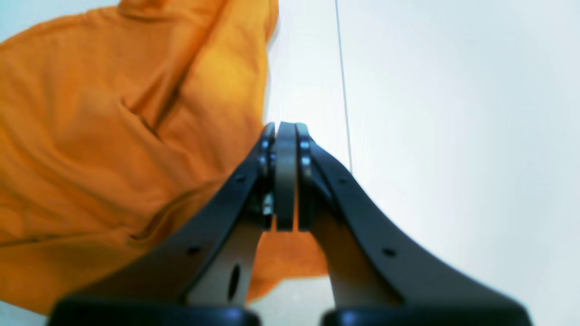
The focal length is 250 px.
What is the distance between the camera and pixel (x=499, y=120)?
194 millimetres

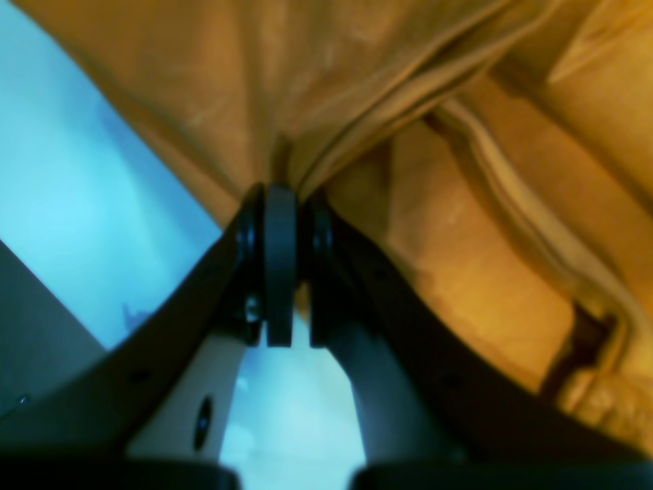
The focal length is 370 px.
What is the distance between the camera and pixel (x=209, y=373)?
70 millimetres

